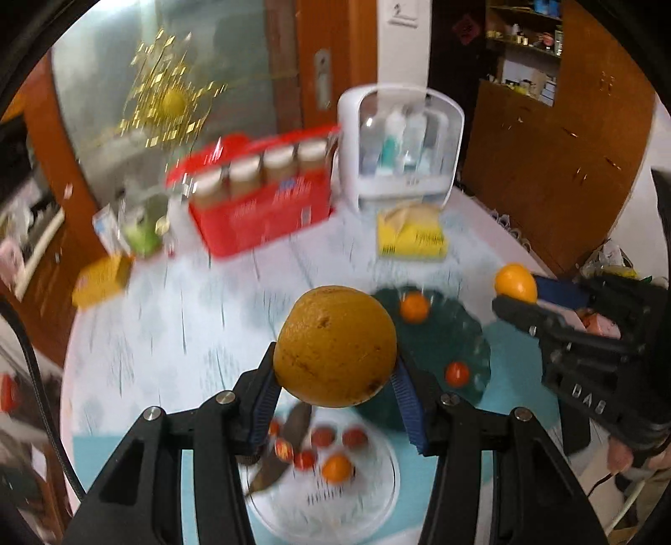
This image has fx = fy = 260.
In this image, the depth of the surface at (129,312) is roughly 42.3 centimeters.
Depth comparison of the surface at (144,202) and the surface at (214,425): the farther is the surface at (144,202).
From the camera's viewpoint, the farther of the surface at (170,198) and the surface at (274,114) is the surface at (274,114).
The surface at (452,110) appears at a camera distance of 40.2 centimeters.
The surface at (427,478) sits 24.8 centimeters from the camera.
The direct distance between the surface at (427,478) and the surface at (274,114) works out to 77.9 centimeters.
